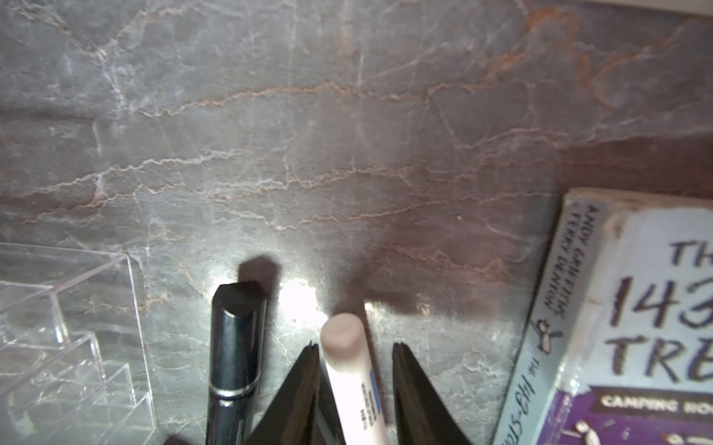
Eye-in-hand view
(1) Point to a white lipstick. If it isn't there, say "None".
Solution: 353,385
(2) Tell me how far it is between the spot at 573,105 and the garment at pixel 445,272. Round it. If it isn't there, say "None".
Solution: None
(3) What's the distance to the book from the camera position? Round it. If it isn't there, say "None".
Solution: 3 inches
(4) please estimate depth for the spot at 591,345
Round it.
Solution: 3 inches
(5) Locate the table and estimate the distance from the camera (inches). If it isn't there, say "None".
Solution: 347,135, 4 inches
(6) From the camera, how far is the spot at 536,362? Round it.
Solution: 4 inches
